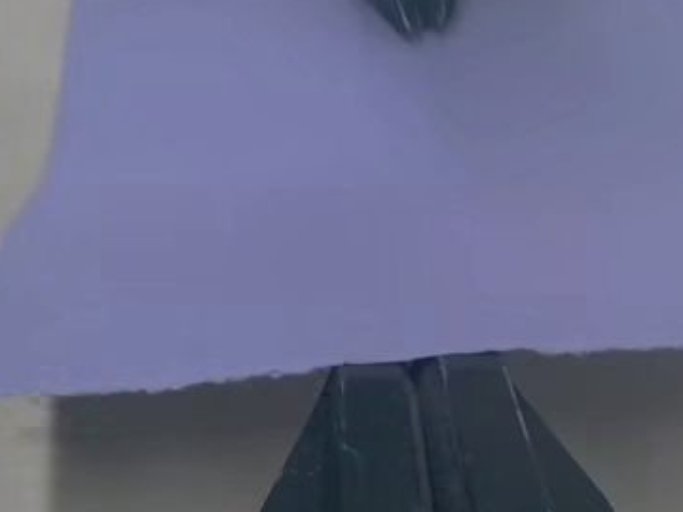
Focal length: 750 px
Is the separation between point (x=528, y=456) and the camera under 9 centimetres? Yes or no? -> Yes
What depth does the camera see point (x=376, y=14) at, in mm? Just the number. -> 151
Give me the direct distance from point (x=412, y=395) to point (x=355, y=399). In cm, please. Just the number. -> 0.6
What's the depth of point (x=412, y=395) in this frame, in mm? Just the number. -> 73
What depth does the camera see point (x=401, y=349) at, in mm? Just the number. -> 85
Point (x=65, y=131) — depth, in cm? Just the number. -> 13.8
